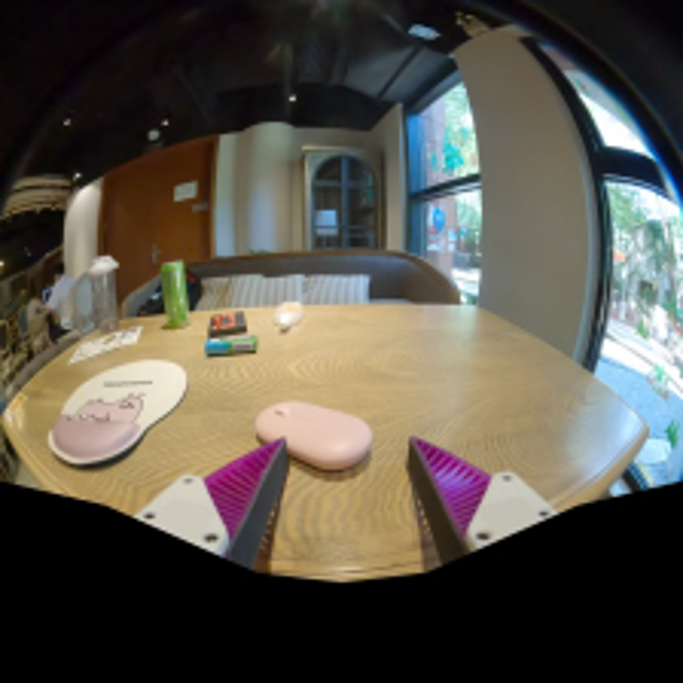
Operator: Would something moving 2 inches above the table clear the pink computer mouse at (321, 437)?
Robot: Yes.
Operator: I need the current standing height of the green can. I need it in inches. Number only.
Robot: 5.6
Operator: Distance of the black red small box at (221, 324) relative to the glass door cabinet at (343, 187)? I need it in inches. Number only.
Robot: 95.1
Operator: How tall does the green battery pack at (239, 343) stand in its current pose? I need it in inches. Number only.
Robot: 0.8
